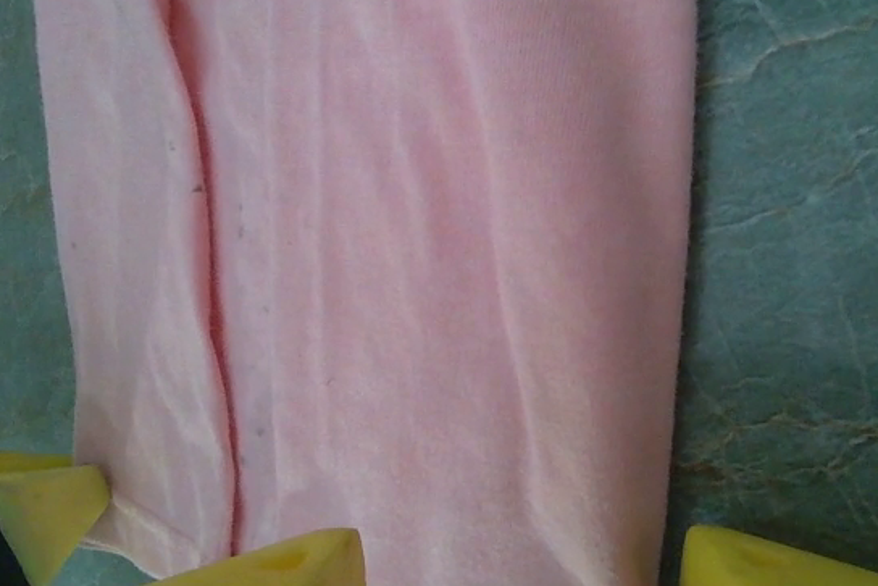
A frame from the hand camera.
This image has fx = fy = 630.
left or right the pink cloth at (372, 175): left
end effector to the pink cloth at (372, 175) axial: 64 millimeters
